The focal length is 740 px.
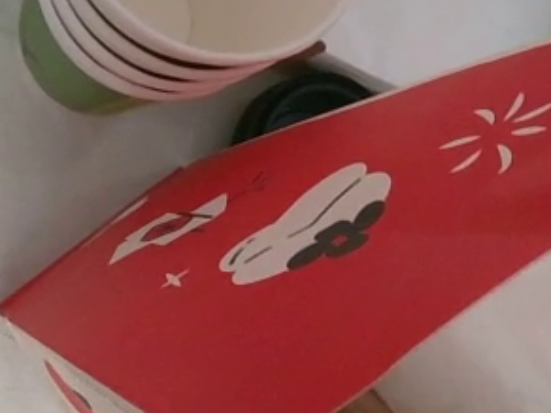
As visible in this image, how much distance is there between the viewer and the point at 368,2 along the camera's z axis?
35.8 centimetres

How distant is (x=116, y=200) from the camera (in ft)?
1.107

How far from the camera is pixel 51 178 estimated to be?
0.324 meters

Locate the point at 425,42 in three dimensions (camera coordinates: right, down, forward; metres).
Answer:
(0.074, -0.081, 0.371)

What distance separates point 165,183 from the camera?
31.3cm

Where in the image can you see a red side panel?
(408, 238)

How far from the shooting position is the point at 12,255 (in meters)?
0.314

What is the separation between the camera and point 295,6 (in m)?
0.231

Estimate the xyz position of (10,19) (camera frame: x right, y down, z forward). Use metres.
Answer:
(-0.116, -0.082, 0.320)

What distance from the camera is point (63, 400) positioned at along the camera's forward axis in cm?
32.0

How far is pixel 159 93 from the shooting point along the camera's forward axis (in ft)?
0.766
